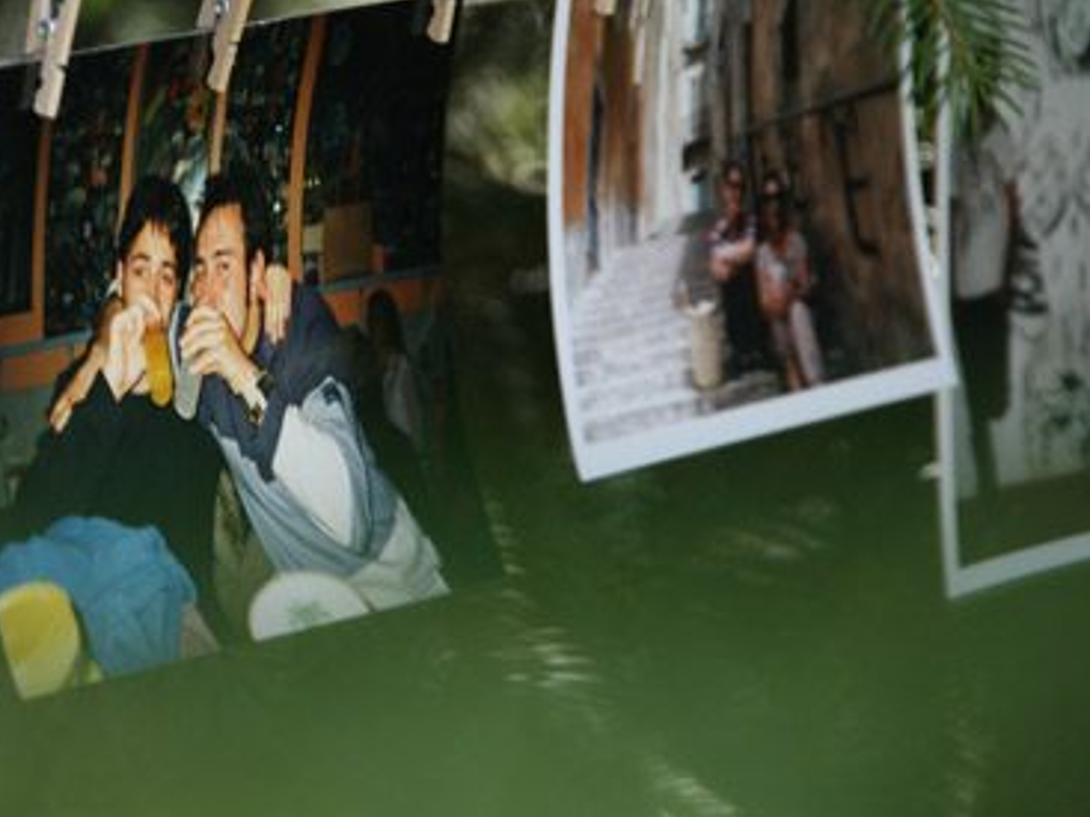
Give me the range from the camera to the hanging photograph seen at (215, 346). 66.8 cm
